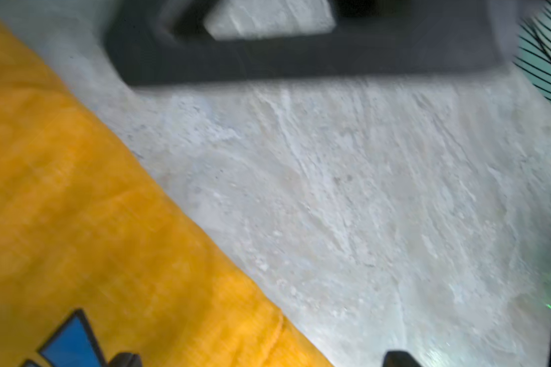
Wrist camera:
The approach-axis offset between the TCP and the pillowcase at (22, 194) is 6 centimetres.
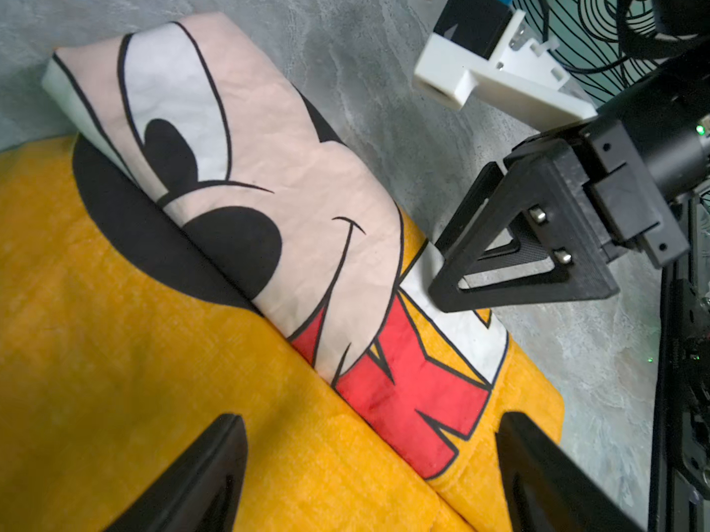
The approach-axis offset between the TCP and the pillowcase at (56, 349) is 3 centimetres.
